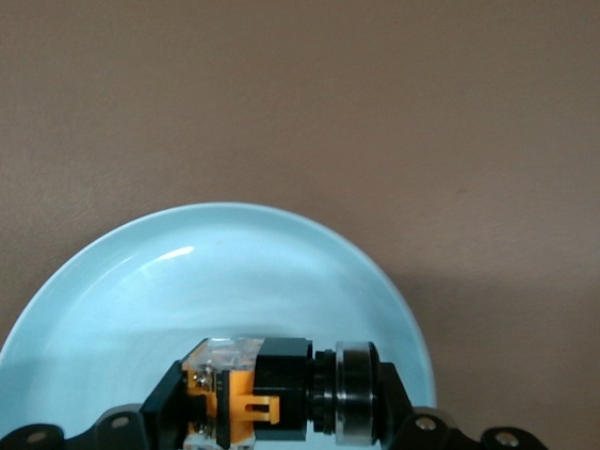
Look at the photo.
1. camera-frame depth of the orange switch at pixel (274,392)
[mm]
Roughly 129mm.
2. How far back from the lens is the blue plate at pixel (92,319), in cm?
Roughly 17.7cm.
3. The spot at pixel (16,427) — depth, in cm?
Roughly 16.7cm.
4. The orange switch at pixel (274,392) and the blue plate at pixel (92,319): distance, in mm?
Roughly 95mm.
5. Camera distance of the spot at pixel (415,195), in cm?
Roughly 21.2cm.
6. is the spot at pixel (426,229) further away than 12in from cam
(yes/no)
No.
